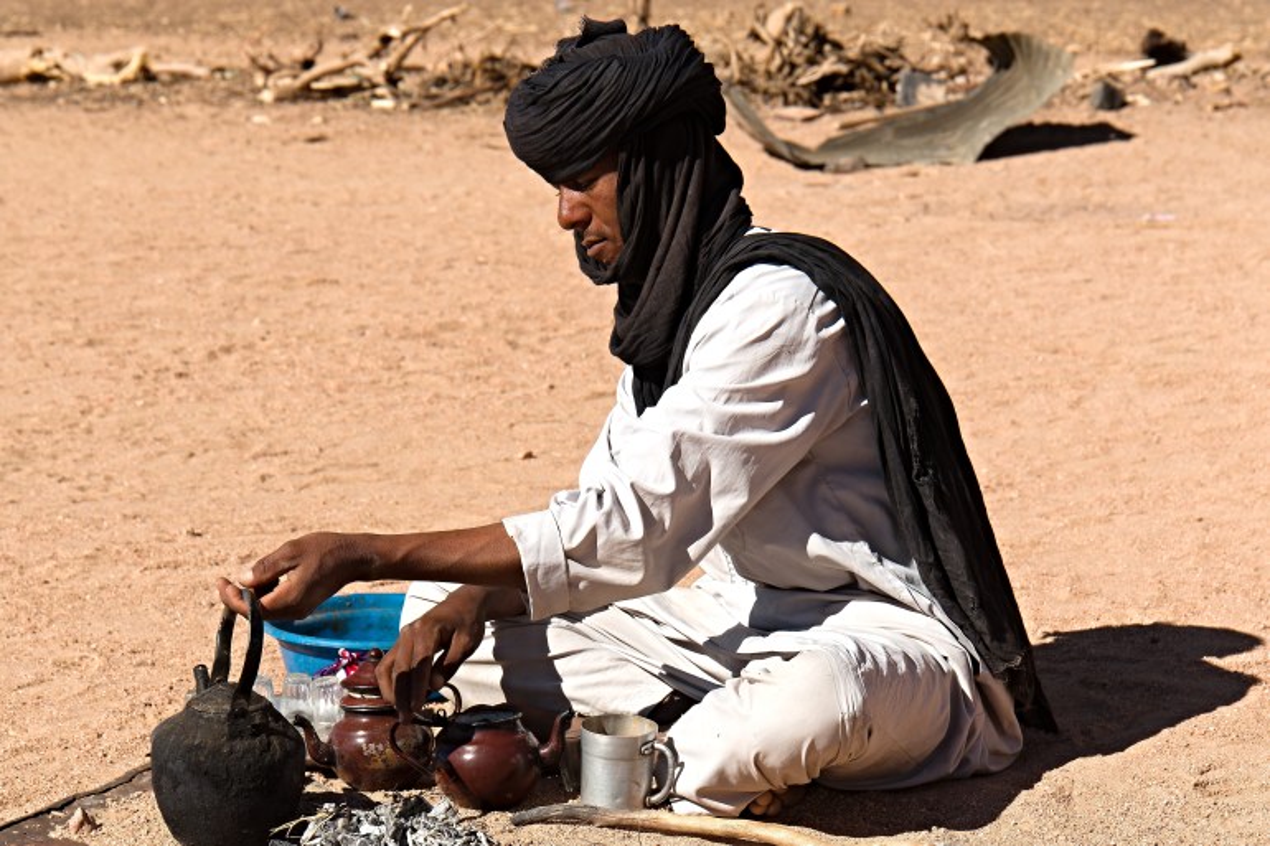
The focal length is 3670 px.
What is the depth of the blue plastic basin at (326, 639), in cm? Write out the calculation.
Edge pixels: (272, 639), (404, 594)
Actual size: about 33.8 cm
Size in pixels = sqrt((404 - 272)^2 + (639 - 594)^2) = 139 px
Depth = focal length * actual size / size in pixels = 3670 * 33.8 / 139 = 892.4 cm
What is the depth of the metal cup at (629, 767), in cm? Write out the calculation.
Edge pixels: (580, 763), (677, 763)
Actual size: about 19.3 cm
Size in pixels = 677 - 580 = 97 px
Depth = focal length * actual size / size in pixels = 3670 * 19.3 / 97 = 730.2 cm
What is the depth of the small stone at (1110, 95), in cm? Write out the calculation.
Edge pixels: (1089, 100), (1127, 100)
Actual size: about 27.0 cm
Size in pixels = 1127 - 1089 = 38 px
Depth = focal length * actual size / size in pixels = 3670 * 27.0 / 38 = 2607.6 cm
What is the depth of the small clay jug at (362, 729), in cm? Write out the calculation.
Edge pixels: (359, 662), (429, 780)
Actual size: about 28.3 cm
Size in pixels = sqrt((429 - 359)^2 + (780 - 662)^2) = 137 px
Depth = focal length * actual size / size in pixels = 3670 * 28.3 / 137 = 758.1 cm
